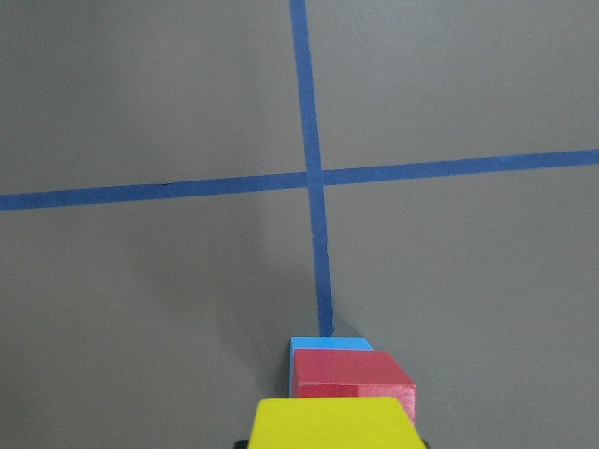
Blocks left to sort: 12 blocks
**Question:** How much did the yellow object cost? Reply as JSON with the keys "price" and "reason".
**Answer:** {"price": null, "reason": "The price can't be told from the photo."}

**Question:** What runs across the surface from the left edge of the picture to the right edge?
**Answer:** It is a straight blue line.

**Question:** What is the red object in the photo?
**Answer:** The red object is a block.

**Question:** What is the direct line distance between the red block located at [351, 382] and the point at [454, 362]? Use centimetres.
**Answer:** 12.6

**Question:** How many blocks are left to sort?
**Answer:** There are 12 blocks left to sort.

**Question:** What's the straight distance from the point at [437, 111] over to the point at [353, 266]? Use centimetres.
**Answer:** 11.3

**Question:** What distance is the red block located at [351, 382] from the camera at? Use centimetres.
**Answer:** 18.7

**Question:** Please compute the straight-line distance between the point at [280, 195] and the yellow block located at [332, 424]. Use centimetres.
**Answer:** 16.0

